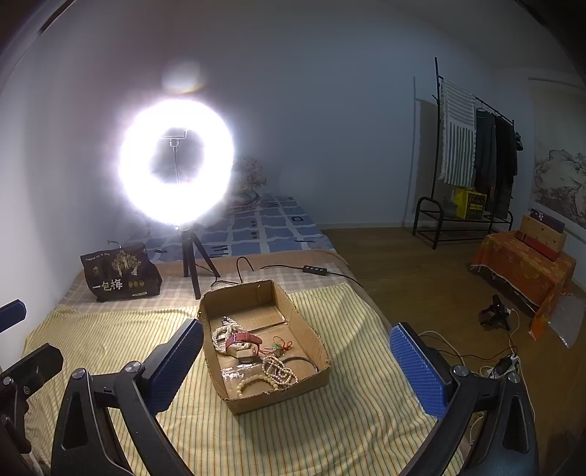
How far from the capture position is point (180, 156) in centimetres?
43.9

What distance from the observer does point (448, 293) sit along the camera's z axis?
1077mm

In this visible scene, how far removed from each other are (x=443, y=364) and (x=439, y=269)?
1.575m

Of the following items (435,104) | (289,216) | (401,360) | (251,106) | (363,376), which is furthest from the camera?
(435,104)

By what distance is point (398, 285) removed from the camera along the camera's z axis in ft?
3.890

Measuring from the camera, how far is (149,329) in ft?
1.370

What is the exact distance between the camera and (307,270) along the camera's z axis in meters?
0.662

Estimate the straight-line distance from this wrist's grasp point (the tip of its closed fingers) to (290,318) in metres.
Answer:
0.325

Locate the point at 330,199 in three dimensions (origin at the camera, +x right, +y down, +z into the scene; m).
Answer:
(0.316, -0.480, 1.906)

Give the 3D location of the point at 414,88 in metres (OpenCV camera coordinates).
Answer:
(1.166, -1.616, 1.505)

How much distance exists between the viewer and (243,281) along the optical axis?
617 millimetres

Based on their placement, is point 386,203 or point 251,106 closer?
point 251,106

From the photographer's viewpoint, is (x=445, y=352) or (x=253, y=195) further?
(x=253, y=195)

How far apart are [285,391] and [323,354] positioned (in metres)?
0.084

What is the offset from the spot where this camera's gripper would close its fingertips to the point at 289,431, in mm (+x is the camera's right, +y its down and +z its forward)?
(-9, 216, 120)

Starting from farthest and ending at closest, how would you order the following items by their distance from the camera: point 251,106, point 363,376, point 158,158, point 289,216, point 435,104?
1. point 435,104
2. point 251,106
3. point 289,216
4. point 158,158
5. point 363,376

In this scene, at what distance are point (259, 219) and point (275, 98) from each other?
1050 millimetres

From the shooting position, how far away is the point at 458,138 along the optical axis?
54.26 inches

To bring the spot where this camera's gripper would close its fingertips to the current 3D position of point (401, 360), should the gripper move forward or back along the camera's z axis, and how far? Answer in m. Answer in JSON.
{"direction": "back", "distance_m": 0.038}

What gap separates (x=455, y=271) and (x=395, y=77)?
1.770m

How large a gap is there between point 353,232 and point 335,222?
0.627 feet

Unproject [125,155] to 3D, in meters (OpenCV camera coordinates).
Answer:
(-0.391, -0.230, 0.373)

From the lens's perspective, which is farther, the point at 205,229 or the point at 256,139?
the point at 256,139

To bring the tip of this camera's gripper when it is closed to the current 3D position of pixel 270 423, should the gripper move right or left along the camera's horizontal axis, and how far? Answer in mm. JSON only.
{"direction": "left", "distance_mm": 36}

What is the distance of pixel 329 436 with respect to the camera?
24.0cm

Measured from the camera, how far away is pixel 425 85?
1.491 metres

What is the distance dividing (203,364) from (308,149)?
171.1 cm
